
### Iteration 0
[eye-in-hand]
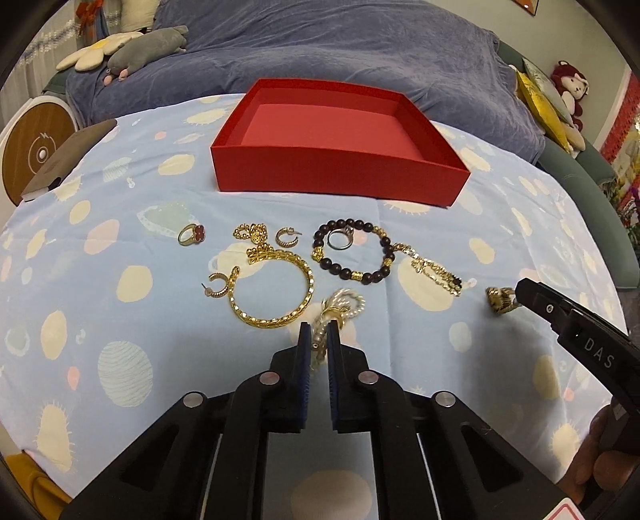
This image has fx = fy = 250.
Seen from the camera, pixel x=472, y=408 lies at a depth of 13 cm.

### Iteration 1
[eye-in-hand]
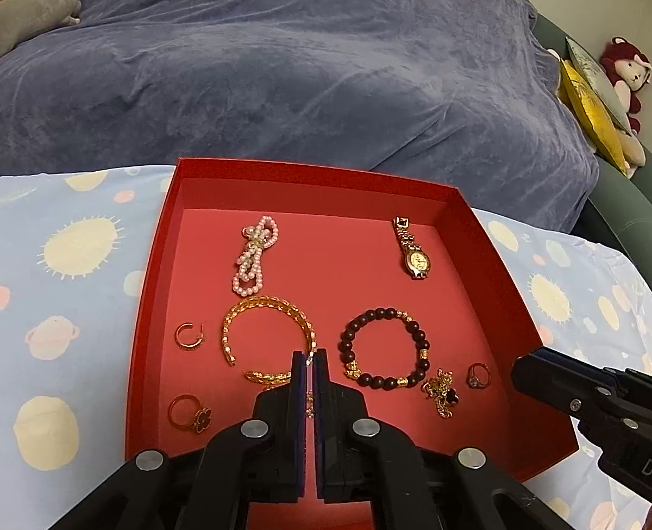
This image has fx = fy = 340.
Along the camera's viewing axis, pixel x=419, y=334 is 23 cm out.
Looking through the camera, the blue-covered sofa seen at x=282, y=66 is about 61 cm away.
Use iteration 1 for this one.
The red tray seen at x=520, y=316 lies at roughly 21 cm from the camera.
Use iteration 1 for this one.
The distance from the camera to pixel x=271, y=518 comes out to 13 cm.
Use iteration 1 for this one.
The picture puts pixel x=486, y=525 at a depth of 4 cm.
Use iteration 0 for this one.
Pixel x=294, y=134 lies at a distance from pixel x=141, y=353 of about 29 cm.
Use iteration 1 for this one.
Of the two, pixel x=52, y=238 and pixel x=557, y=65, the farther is pixel x=557, y=65.
